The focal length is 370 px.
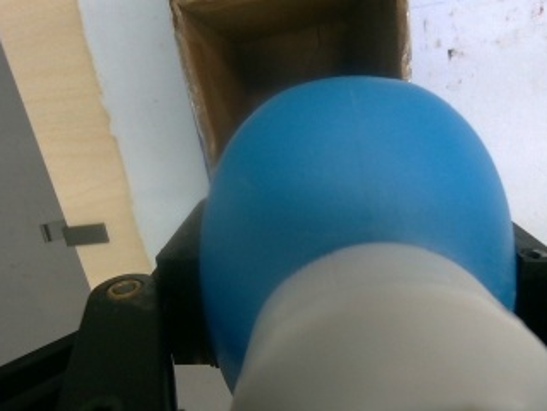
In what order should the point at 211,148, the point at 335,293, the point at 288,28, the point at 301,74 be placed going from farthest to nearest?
the point at 301,74 > the point at 288,28 > the point at 211,148 > the point at 335,293

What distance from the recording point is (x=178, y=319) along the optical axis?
0.310 feet

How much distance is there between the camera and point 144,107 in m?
0.346

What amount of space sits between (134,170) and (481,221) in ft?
1.110

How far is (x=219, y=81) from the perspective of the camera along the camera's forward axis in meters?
0.217

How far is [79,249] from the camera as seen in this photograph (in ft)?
1.338

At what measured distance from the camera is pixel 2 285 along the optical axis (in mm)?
1193

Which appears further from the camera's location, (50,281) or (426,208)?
(50,281)

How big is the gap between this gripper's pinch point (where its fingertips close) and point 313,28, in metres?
0.247

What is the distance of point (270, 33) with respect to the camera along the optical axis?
0.293 metres

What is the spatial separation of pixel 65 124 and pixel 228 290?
35.3 centimetres

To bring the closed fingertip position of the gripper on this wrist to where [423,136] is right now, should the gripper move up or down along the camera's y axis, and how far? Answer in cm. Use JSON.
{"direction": "up", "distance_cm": 2.3}

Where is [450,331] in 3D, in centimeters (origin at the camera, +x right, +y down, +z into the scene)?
(2.6, 1.9, 5.3)

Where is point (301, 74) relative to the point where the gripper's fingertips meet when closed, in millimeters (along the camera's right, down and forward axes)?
(5, -119, 204)

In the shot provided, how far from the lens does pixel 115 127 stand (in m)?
0.355

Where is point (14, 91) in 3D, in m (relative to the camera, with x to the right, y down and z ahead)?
(-0.671, -0.296, 1.021)

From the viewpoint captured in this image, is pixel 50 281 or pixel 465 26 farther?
pixel 50 281

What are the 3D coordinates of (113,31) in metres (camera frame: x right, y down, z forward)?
(-0.137, -0.150, 0.331)

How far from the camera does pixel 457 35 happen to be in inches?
11.75

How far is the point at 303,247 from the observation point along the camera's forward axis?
76 millimetres

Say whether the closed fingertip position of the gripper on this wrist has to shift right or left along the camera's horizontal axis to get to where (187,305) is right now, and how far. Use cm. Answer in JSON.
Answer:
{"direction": "left", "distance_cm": 4.1}

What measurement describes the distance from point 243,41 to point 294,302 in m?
0.278

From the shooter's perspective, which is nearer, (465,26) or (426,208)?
(426,208)

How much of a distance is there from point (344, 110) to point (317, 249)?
0.033 meters

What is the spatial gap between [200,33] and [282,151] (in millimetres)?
138

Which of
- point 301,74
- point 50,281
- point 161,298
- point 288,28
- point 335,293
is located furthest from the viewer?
point 50,281

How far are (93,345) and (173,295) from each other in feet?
0.079
